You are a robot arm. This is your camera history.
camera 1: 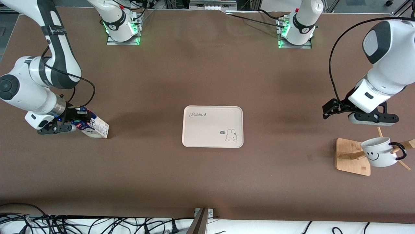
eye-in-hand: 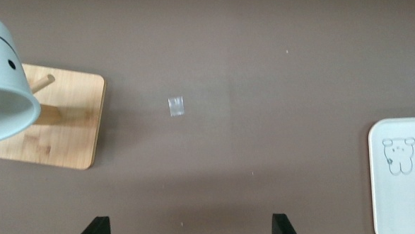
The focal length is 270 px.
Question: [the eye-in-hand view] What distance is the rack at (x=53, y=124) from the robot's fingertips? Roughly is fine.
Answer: Around 385 millimeters.

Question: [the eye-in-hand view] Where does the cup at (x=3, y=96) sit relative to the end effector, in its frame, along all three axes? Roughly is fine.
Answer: 175 millimeters left, 73 millimeters up, 86 millimeters forward.

